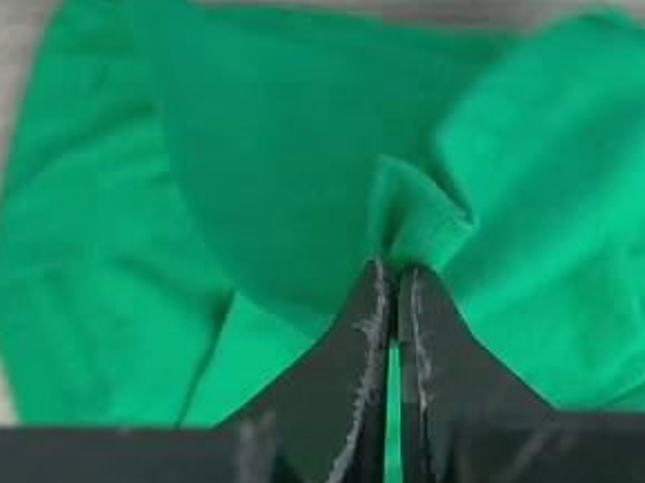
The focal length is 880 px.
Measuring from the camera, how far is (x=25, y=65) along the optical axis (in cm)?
27.2

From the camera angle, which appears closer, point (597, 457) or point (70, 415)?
point (597, 457)

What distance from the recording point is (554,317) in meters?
0.325

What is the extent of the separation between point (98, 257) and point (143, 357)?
0.036 meters

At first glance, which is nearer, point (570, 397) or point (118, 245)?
point (118, 245)

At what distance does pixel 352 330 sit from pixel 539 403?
30 millimetres

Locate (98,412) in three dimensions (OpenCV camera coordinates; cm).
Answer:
(-7.1, 5.4, 29.3)

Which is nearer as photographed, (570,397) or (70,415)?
(70,415)

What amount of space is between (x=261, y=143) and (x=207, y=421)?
96mm

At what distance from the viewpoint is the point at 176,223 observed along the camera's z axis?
0.948ft

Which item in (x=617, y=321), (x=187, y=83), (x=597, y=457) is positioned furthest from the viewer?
(x=617, y=321)

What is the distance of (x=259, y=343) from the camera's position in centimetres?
30.1

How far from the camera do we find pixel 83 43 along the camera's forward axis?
27.2 cm

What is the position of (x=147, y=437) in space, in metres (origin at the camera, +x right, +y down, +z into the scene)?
(-0.007, 0.008, 0.036)

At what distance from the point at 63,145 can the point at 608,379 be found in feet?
0.702

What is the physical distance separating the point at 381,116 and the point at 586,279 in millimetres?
102

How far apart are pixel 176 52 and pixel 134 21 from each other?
0.61 inches

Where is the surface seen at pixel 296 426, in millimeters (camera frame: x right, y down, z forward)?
(-2, 17, 83)

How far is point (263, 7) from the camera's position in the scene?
0.282 m

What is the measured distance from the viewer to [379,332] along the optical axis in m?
0.110

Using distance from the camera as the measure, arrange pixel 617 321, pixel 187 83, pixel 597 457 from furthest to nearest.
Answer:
pixel 617 321, pixel 187 83, pixel 597 457

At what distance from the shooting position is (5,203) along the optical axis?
275 millimetres

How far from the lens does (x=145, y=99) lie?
0.915 ft
